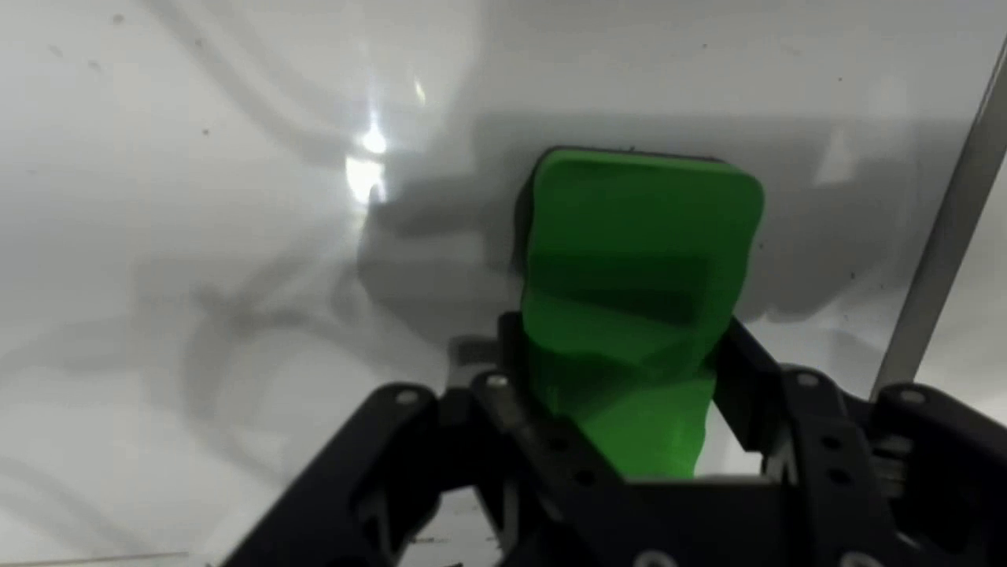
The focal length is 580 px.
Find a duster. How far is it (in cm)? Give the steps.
Location: (641, 220)
Edge pixels: (523, 280), (723, 332)
Size in the image = √((723 - 523)² + (332 - 280)²) = 207 px
Actual size ≈ 5.4 cm
Distance from the camera = focal length × actual size / size in the image = 580 × 5.4 / 207 = 15.1 cm
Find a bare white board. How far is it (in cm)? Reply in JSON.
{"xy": [237, 198], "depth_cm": 14.7}
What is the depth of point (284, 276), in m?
0.15
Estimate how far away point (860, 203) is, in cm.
16.9
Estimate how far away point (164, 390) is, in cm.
16.3
